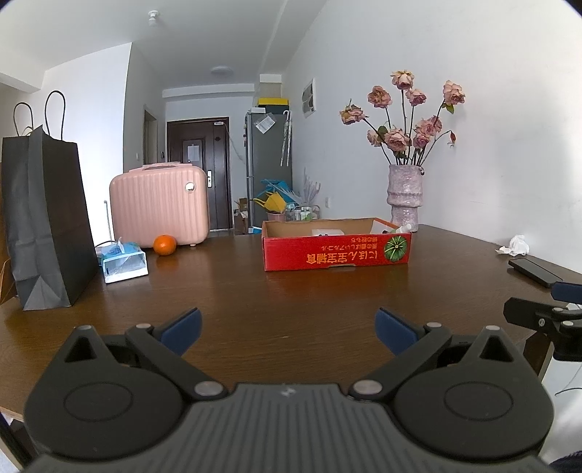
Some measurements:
1. how about the spot at pixel <341, 63>, is it farther than 1 m from the camera
Options: No | Yes
Yes
2. i need the depth for the spot at pixel <314, 144>
Options: 3.49 m | 2.46 m
2.46 m
3. camera to the spot at pixel <170, 172> distance pls
Options: 0.70 m | 1.41 m | 2.84 m
0.70 m
4. What's the camera depth reading for the spot at pixel <339, 154>?
Options: 1.13 m | 1.94 m
1.94 m
